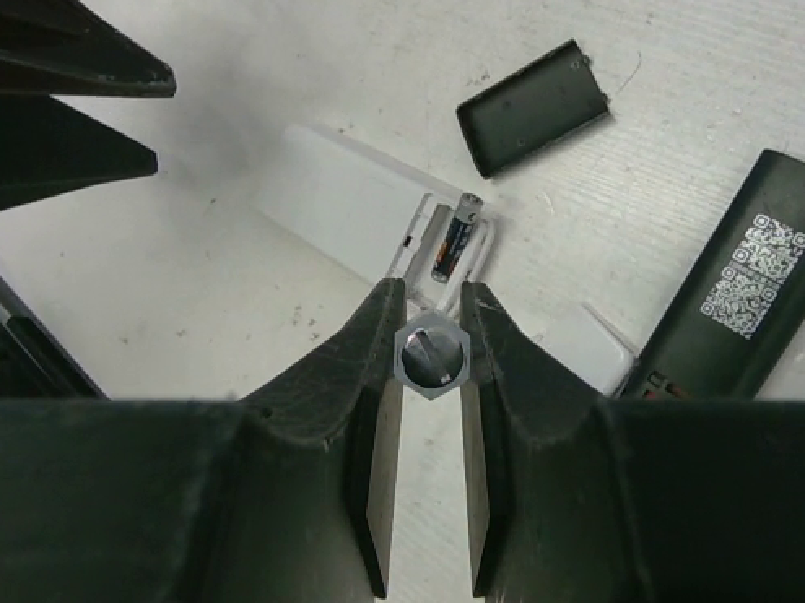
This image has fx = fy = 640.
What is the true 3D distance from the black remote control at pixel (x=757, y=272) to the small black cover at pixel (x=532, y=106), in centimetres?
roughly 11.6 centimetres

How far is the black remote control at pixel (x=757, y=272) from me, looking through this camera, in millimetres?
roughly 218 millimetres

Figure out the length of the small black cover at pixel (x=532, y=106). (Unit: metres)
roughly 0.062 metres

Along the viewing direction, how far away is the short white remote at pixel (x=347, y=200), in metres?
roughly 0.308 metres

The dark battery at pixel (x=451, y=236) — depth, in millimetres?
roughly 277 millimetres

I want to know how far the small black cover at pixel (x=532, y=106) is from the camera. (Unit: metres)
roughly 0.283 metres

